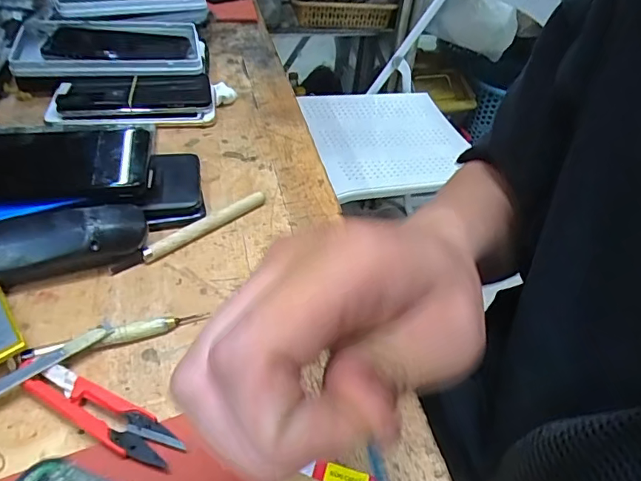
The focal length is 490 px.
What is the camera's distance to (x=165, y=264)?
0.346 metres

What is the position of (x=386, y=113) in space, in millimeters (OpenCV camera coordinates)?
(160, -311, 1205)

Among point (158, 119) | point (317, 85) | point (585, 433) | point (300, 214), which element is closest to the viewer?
point (585, 433)

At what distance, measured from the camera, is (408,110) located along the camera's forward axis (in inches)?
49.15

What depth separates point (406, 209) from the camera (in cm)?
161.6

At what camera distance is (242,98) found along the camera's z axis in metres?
0.529

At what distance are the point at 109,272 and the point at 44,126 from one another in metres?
0.207

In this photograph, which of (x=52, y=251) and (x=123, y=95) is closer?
(x=52, y=251)

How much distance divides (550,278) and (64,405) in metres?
0.265

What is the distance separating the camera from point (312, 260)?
0.141 m

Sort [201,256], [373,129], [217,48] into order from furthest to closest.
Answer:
[373,129] → [217,48] → [201,256]

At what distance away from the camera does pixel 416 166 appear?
3.376 ft

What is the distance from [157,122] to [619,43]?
383mm

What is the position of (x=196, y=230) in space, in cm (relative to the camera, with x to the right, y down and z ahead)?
(-9.1, -0.7, 36.2)

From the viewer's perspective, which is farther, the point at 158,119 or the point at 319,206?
the point at 158,119

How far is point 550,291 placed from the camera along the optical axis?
0.882 ft

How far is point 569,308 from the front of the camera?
0.256 metres

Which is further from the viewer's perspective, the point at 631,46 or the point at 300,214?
the point at 300,214

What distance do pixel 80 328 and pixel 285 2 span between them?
1206 millimetres

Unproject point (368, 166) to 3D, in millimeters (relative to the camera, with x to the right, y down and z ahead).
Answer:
(98, -150, 994)

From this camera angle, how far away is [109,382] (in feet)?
0.904

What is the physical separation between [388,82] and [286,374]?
4.070ft

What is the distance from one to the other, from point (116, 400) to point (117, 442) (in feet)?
0.075
